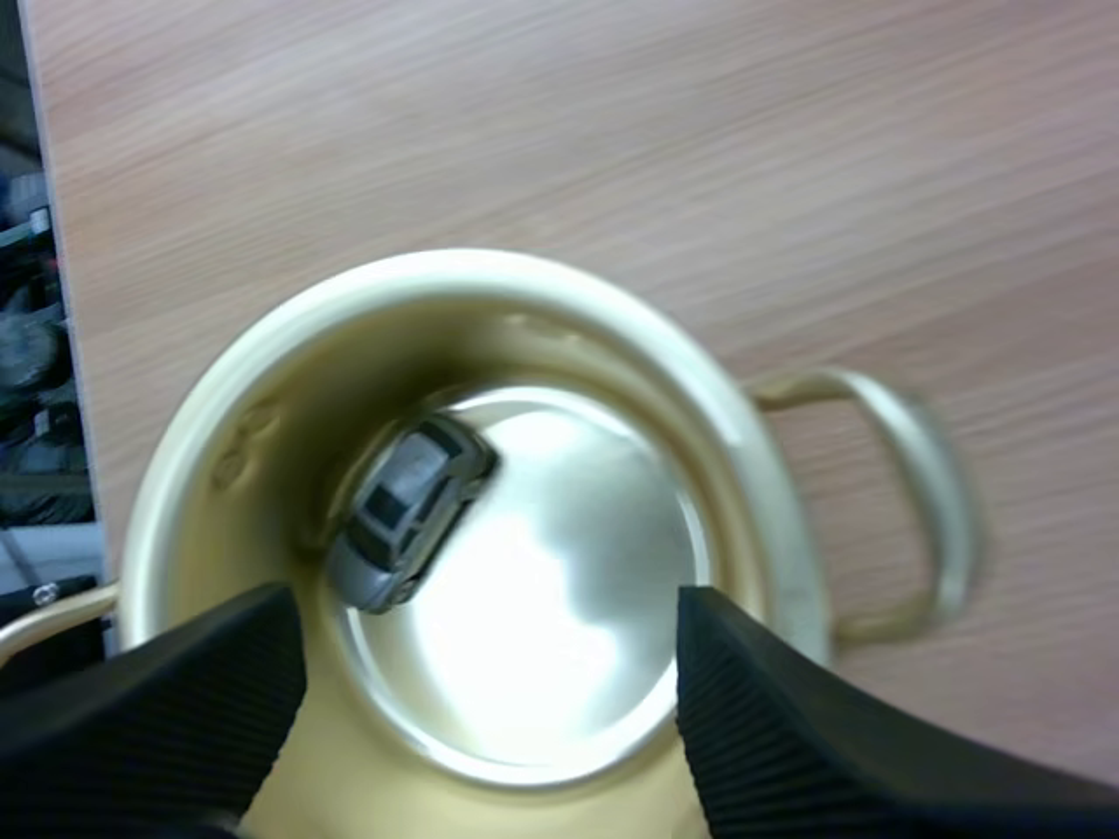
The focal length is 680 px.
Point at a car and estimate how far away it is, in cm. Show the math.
Position in the image: (410, 506)
Opposite edges: (343, 601), (463, 423)
Size in the image = sqrt((463 - 343)^2 + (601 - 423)^2) = 215 px
Actual size: about 6.8 cm
Depth = focal length * actual size / size in the image = 680 * 6.8 / 215 = 21.5 cm
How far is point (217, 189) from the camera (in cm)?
25.3
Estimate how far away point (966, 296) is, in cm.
19.3
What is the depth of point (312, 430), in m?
0.20
